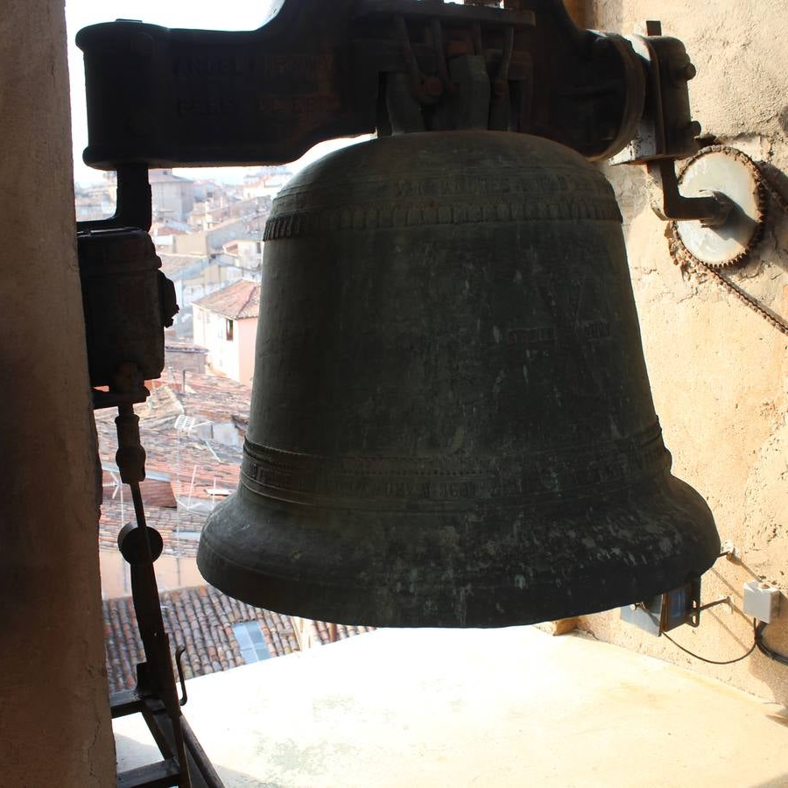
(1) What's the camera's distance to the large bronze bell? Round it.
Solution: 2.6m
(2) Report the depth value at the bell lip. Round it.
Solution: 2.5m
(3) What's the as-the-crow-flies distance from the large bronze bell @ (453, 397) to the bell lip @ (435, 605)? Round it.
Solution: 0.4m
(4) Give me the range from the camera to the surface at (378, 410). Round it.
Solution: 2.6m
